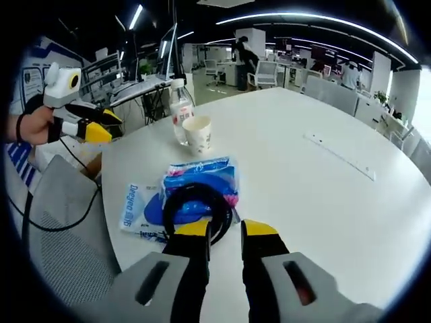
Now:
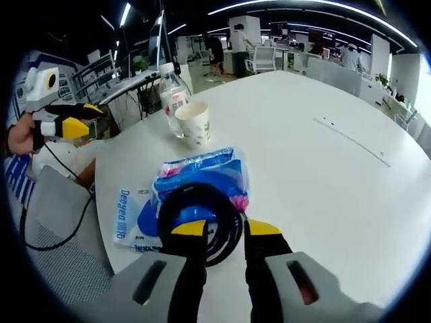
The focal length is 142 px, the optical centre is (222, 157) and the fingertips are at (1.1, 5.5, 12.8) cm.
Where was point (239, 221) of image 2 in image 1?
[230, 214]
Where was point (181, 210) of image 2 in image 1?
[183, 204]
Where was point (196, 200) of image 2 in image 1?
[196, 196]
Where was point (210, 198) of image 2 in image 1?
[208, 195]
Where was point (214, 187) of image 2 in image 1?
[211, 187]
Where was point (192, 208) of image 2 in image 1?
[192, 203]
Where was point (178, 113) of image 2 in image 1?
[185, 124]
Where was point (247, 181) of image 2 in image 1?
[238, 183]
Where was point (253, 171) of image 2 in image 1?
[245, 177]
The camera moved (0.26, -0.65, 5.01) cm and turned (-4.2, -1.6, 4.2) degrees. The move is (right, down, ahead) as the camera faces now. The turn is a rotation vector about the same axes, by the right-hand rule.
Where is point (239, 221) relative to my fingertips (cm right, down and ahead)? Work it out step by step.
Same point in image 1: (230, 214)
Lens distortion: small
Without the rotation = (230, 214) rotated by (4.2, 1.6, -4.2) degrees = (237, 202)
Shift in y = 202 - 221 = -19 px
Pixels from centre = 202 - 157 = 45 px
Depth = (focal length * move down - pixels from centre * move ahead) / shift = (142 * (-0.65) - 45 * 5.01) / (-19) = (-92.3 - 225.45) / (-19) = -317.75 / (-19) = 16.7 cm
Right of the camera ≈ 2.2 cm
Down from the camera ≈ 8.1 cm
Offset = (right, down, depth) - fingertips = (2.2, 8.1, 16.7) - (1.1, 5.5, 12.8) = (1.1, 2.6, 3.9) cm
Would the fingertips close on that exact spot? no
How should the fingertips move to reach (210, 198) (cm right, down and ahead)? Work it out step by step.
Same point in image 1: (208, 195)
Lens distortion: small
Without the rotation = (208, 195) rotated by (4.2, 1.6, -4.2) degrees = (215, 185)
Shift in y = 185 - 198 = -13 px
Pixels from centre = 185 - 157 = 28 px
Depth = (focal length * move down - pixels from centre * move ahead) / shift = (142 * (-0.65) - 28 * 5.01) / (-13) = (-92.3 - 140.28) / (-13) = -232.58 / (-13) = 17.9 cm
Right of the camera ≈ -1.5 cm
Down from the camera ≈ 5.3 cm
Offset = (right, down, depth) - fingertips = (-1.5, 5.3, 17.9) - (1.1, 5.5, 12.8) = (-2.6, -0.2, 5.1) cm
Would the fingertips close on that exact spot? no
